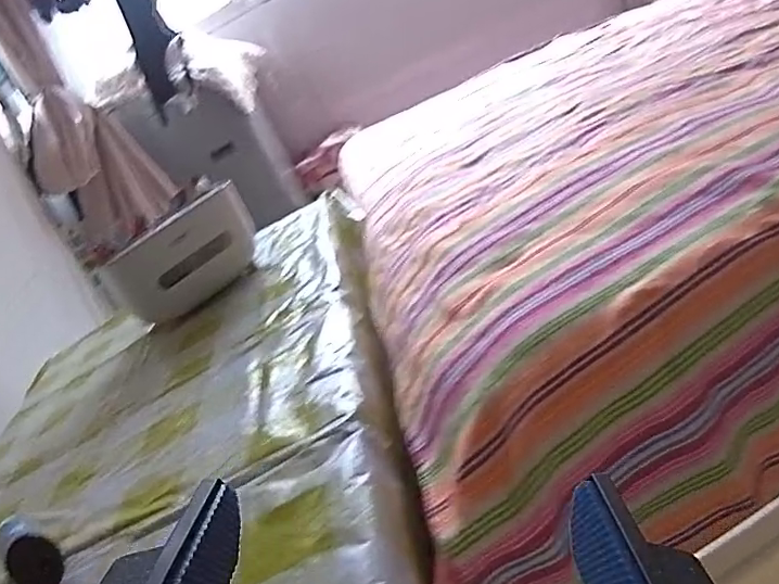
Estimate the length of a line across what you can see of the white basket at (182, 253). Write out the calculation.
Actual span ~ 20.9 cm
Opposite edges: (119, 308), (249, 210)
Span in pixels = sqrt((249 - 119)**2 + (308 - 210)**2) = 163 px
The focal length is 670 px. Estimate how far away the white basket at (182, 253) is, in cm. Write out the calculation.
Distance from the camera = focal length * actual span / span in pixels = 670 * 20.9 / 163 = 85.9 cm
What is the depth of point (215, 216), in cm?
80.9
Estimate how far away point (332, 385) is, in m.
0.44
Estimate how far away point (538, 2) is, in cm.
262.3
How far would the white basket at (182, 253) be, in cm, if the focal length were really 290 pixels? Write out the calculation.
Distance from the camera = focal length * actual span / span in pixels = 290 * 20.9 / 163 = 37.2 cm
